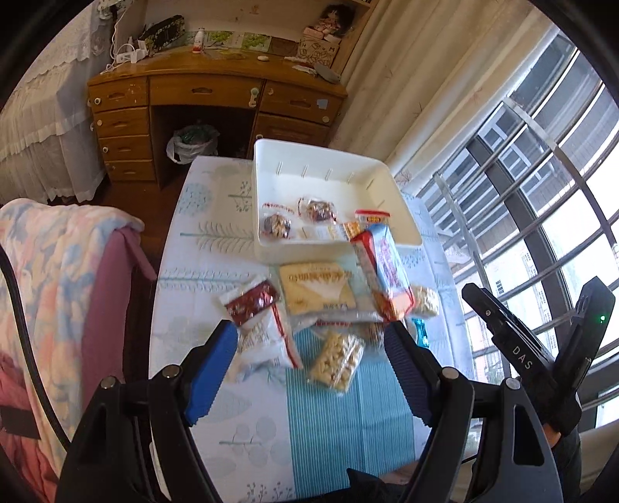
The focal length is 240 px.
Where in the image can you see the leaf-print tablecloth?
(217, 240)

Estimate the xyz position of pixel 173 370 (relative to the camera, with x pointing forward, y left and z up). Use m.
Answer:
(0.075, 0.052, -0.042)

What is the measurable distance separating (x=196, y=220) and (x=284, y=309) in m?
0.23

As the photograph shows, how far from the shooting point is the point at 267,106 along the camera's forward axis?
0.82 m

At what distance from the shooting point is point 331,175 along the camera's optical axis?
542 millimetres

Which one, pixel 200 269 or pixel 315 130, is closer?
pixel 200 269

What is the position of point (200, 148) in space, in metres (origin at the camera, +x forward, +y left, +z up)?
(1.075, 0.571, 0.605)

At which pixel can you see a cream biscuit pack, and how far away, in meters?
(317, 290), 0.354 meters

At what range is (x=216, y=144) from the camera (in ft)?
3.87

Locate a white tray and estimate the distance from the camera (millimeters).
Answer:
(336, 247), 371 millimeters

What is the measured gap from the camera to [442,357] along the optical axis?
421 mm

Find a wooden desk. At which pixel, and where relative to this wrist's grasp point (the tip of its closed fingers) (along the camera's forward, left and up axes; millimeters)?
[209, 93], offset (583, 390, 707)

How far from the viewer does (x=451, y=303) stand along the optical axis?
0.50m

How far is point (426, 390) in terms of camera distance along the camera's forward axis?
0.07 metres

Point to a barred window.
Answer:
(542, 194)

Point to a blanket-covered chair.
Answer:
(58,279)

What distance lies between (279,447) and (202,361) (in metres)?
0.29

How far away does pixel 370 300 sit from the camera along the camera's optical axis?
1.222ft

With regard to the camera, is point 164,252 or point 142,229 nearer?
point 164,252

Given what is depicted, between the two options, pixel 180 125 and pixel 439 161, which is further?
pixel 180 125

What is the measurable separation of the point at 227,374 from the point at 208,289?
0.13 metres

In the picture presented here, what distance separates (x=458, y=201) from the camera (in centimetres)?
62.9

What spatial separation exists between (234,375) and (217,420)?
0.07 meters
